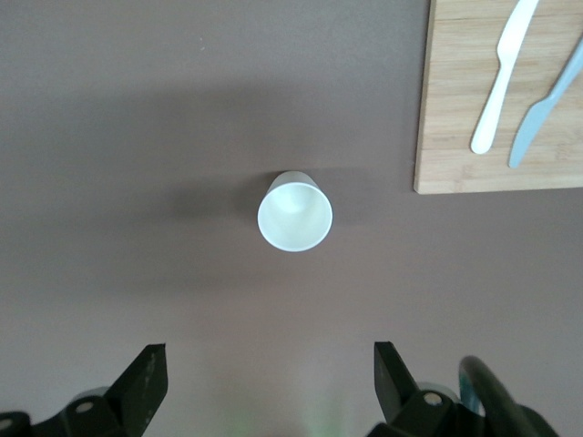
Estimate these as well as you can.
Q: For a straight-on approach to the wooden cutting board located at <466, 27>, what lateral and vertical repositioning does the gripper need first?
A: right: 19.1 cm, up: 23.3 cm
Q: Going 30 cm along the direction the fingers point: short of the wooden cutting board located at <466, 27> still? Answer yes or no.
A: no
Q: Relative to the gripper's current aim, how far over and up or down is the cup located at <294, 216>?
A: right: 1.5 cm, up: 3.3 cm
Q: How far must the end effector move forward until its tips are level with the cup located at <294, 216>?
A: approx. 27.7 cm
